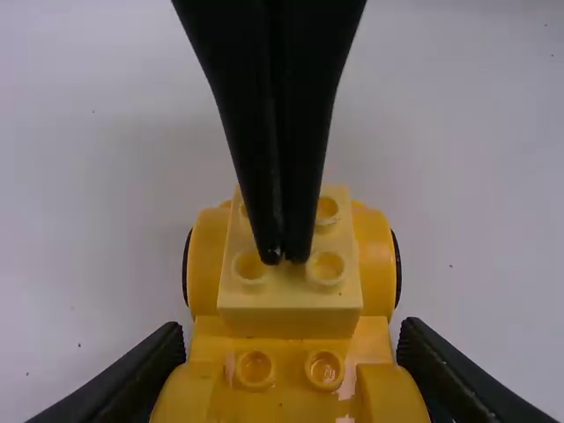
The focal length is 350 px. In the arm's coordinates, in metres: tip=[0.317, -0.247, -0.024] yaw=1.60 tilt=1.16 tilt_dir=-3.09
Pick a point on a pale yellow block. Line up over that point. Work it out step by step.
Pale yellow block: pixel (291, 297)
Where the gripper would land: (291, 339)
Gap right in the image ≈ 0.002 m
Gap up in the image ≈ -0.001 m
Image right, in the arm's axes = (cos(yaw), sin(yaw)) = (cos(1.60), sin(1.60)) = (-0.029, 1.000)
Image up, in the arm's axes = (-sin(yaw), cos(yaw)) = (-1.000, -0.029)
Move = gap right · image right + gap up · image up = 0.002 · (-0.029, 1.000) + (-0.001) · (-1.000, -0.029) = (0.001, 0.002) m
New position = tip + move = (0.317, -0.247) + (0.001, 0.002) = (0.318, -0.245) m
Length of the move = √(0.001² + 0.002²) = 0.002 m
Lined up to begin with (within 0.02 m)? 0.002 < 0.02, so yes
